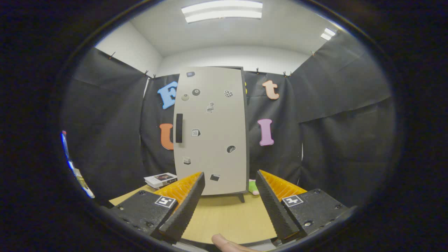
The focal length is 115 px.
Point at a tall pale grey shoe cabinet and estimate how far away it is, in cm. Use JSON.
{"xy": [210, 129], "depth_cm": 56.8}
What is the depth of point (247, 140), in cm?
57.6
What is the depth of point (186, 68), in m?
0.598
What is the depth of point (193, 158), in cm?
54.9
